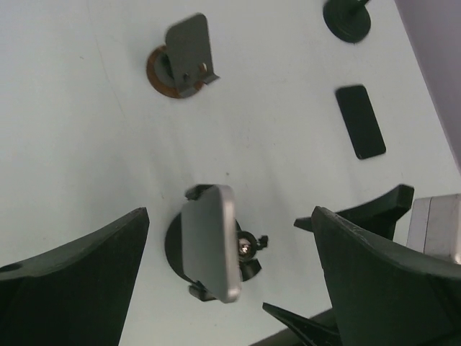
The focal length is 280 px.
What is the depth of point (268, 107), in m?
0.49
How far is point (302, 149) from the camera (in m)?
0.49
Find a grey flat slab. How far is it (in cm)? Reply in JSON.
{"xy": [209, 241], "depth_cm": 19.7}
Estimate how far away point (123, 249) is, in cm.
11.7
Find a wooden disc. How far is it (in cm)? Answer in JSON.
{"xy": [155, 75], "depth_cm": 42.9}
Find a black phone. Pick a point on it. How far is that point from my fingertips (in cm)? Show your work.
Where the fingertips would meet: at (229, 208), depth ≈ 14.9 cm
Black phone: at (360, 121), depth ≈ 54.3 cm
Forward = object depth − fingertip depth = 54.3 − 14.9 = 39.4 cm
Right of the fingertips ≈ 24.9 cm
Down from the fingertips ≈ -12.2 cm
Straight-line distance = √(forward² + right² + down²) = √(39.4² + 24.9² + (-12.2)²) = 48.2 cm
